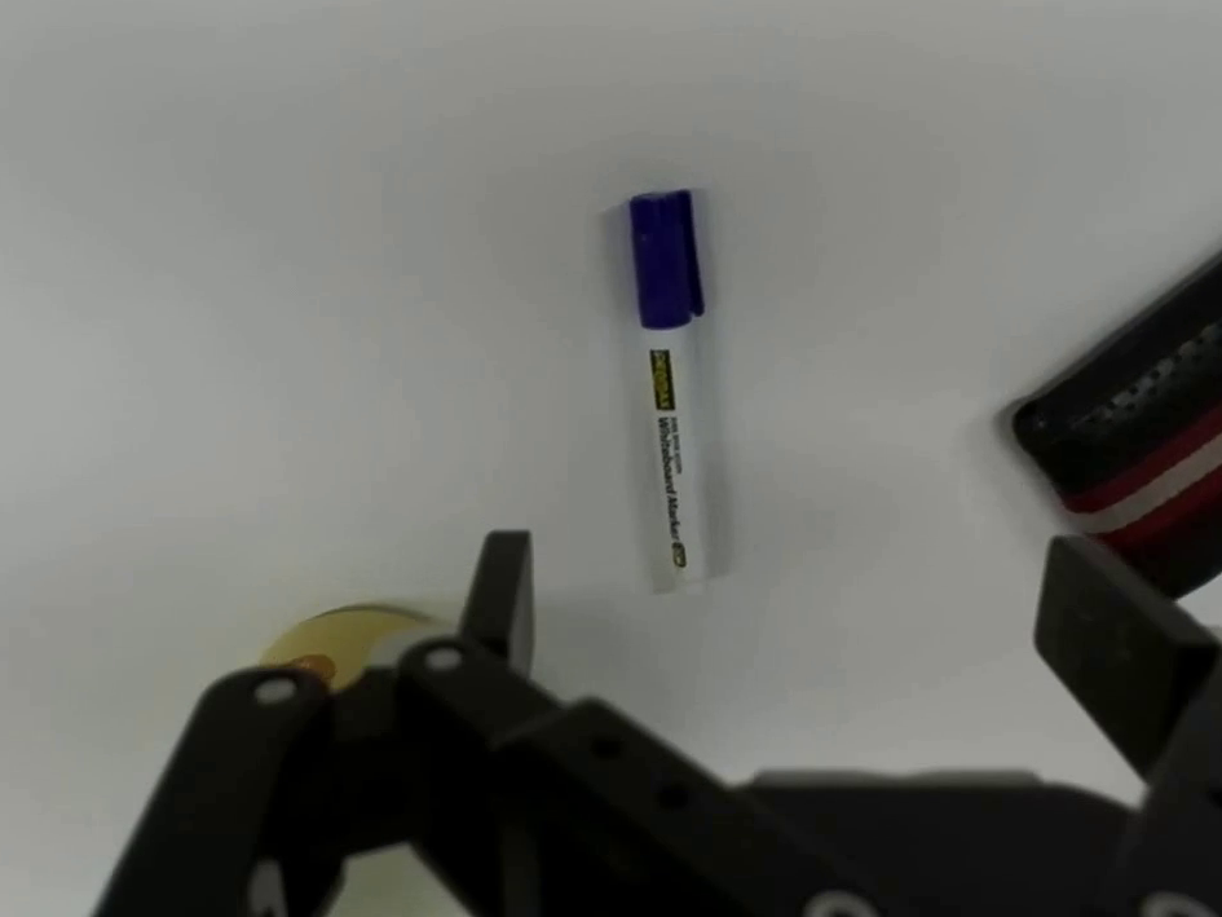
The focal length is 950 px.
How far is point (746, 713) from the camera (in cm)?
35.8
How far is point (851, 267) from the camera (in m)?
0.292
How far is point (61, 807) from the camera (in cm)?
34.9
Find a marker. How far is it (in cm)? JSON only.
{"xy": [664, 220], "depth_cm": 27.1}
